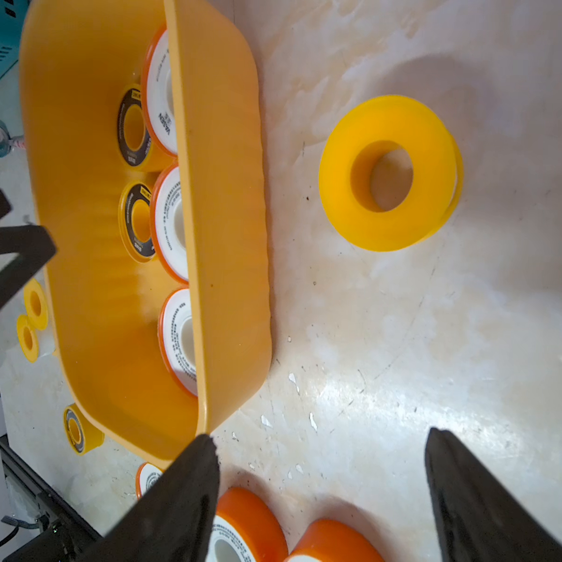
So is the small yellow black-faced spool at pixel x=85, y=436 left of the fingers, or right of them? Answer: left
what sideways move puts the gripper in line with the plain yellow spool at pixel x=390, y=123? In metres, please. Answer: 0.025 right
Depth to the plain yellow spool at pixel x=390, y=123, please. In metres, please. Digits only. Answer: 0.126
Relative to my fingertips, how far to the side is the orange spool at pixel x=331, y=541? In metres, please. Answer: 0.003 right
Work out whether, in its camera frame, the gripper shifts up or down to point straight at the plain yellow spool at pixel x=390, y=123. Answer: up
Teleop check: in the wrist view, should I jog up or down to line up with the orange spool at pixel x=331, y=541, and how far? In metres, please. Answer: 0.128 down
